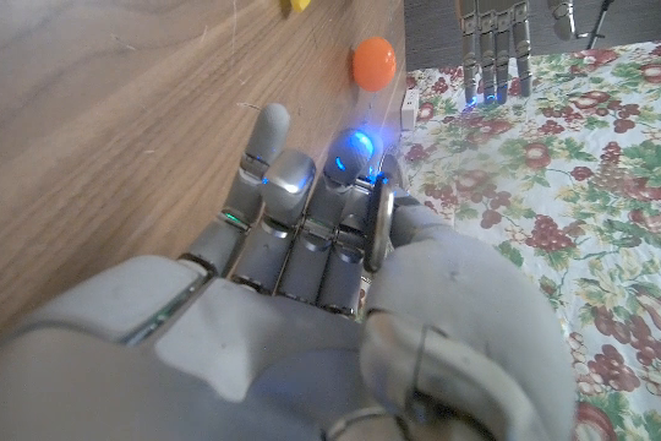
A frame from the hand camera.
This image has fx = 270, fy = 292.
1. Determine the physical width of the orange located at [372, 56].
7.0 cm
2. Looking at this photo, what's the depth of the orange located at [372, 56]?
44.1 cm
